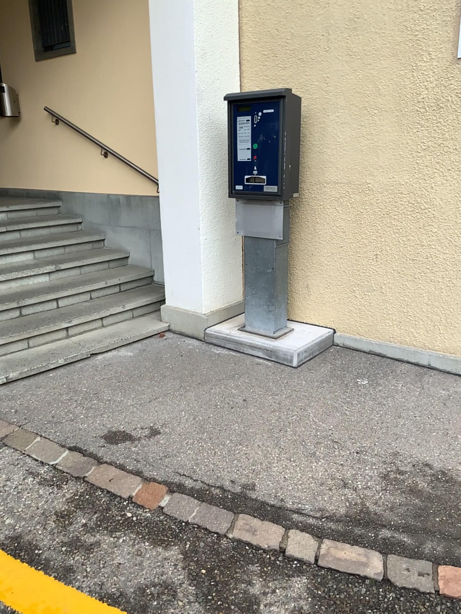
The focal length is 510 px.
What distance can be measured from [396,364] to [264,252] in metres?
1.20

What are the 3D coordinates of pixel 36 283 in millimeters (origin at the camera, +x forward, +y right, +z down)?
(4160, -1577, -141)

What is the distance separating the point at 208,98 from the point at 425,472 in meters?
2.73

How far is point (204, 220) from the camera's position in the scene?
3.75 meters

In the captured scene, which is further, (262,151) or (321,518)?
(262,151)

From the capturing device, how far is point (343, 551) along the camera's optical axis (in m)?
1.93

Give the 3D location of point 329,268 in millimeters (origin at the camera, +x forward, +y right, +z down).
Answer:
(3805, 742, -236)

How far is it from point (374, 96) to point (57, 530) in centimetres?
304

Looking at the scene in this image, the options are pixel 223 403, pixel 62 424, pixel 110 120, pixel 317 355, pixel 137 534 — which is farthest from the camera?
pixel 110 120

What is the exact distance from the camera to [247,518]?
2.11 m

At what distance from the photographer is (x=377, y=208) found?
3.46 m

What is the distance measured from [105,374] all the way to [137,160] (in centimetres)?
216

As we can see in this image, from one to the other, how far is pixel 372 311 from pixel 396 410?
3.05 feet

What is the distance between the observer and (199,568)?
74.0 inches

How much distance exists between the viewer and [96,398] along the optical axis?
3.05m

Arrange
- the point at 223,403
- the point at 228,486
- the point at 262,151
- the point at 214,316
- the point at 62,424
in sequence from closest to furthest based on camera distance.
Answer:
the point at 228,486, the point at 62,424, the point at 223,403, the point at 262,151, the point at 214,316

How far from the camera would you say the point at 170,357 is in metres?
3.61

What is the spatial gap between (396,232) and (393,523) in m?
1.97

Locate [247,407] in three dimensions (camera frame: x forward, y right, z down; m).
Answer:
(2.95, 0.10, 0.62)

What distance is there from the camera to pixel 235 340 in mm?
3752

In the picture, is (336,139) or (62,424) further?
(336,139)

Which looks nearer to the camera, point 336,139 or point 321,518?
point 321,518

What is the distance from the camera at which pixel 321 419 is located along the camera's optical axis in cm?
283
